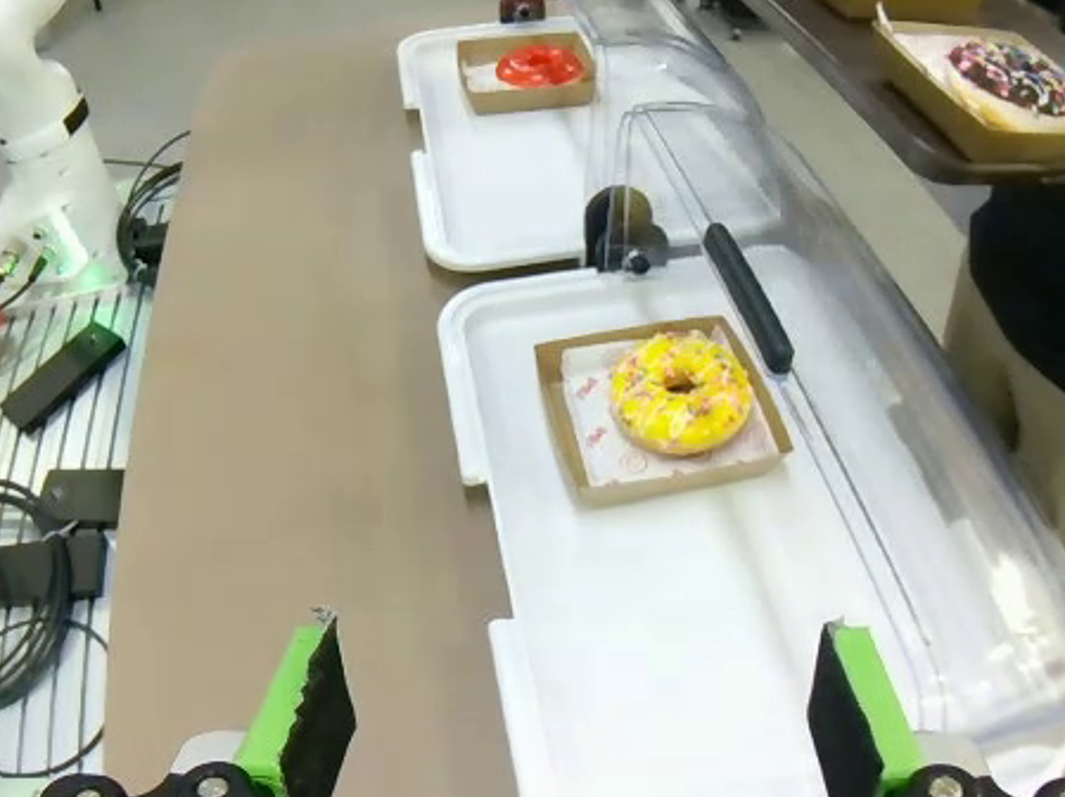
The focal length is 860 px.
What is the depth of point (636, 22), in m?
0.60
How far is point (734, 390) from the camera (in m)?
0.56
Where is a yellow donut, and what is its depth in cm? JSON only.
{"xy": [684, 399], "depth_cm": 55.5}
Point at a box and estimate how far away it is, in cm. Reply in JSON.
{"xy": [705, 470], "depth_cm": 52.9}
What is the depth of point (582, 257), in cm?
67.3
